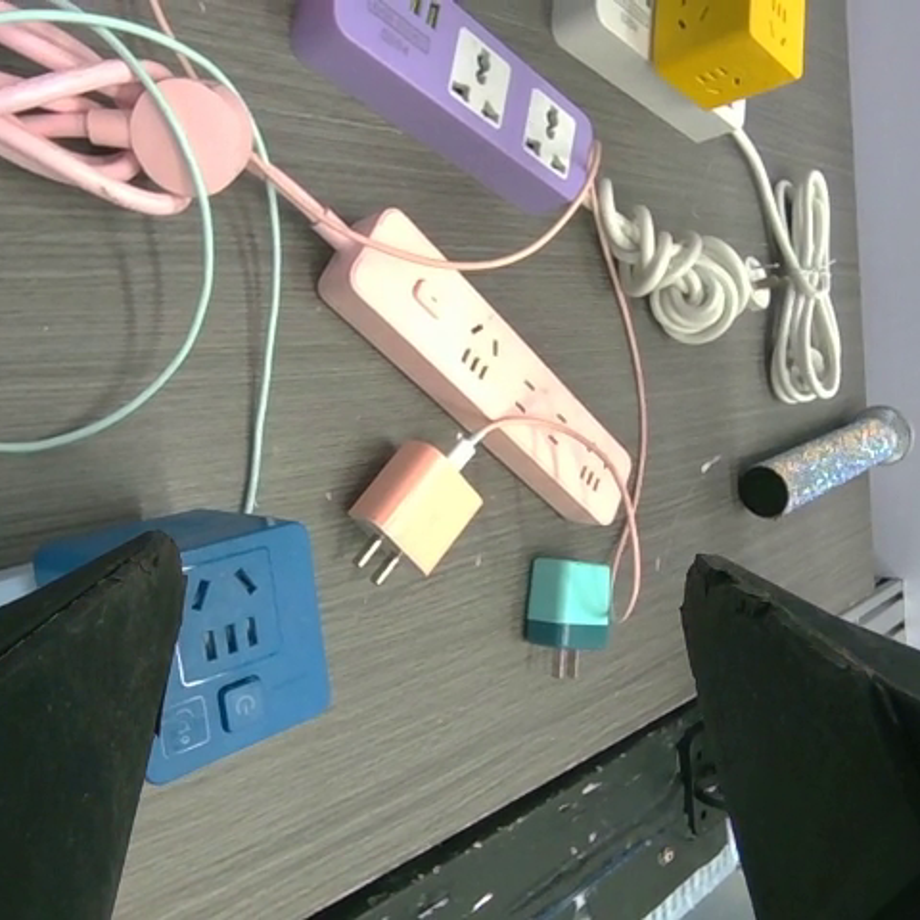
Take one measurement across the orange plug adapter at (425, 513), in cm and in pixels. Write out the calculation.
Real size ≈ 4.3 cm
Endpoints: (379, 476), (455, 537)
Size in pixels = sqrt((455 - 379)^2 + (537 - 476)^2) = 97 px
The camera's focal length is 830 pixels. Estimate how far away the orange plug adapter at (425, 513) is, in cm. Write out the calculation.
Distance = focal length * real size / size in pixels = 830 * 4.3 / 97 = 36.8 cm
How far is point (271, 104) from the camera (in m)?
0.332
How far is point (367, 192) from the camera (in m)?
0.365
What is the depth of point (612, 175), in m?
0.490
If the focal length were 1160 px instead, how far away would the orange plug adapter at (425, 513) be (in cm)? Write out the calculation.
Distance = focal length * real size / size in pixels = 1160 * 4.3 / 97 = 51.4 cm
